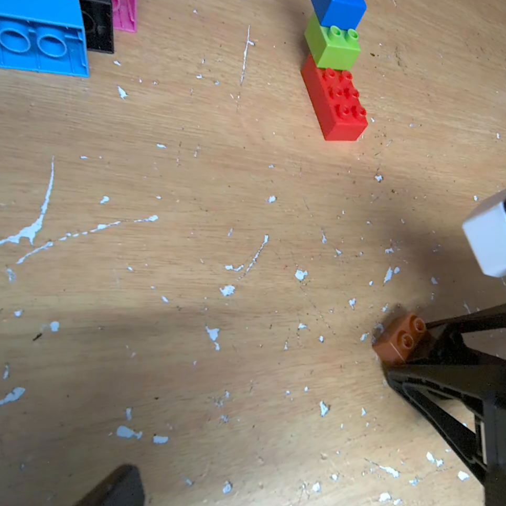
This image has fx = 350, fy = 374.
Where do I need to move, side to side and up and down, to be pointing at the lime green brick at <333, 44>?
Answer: Right 0.021 m and up 0.116 m.
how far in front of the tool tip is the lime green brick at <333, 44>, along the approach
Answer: 0.243 m.
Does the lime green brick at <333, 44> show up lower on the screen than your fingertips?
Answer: No.
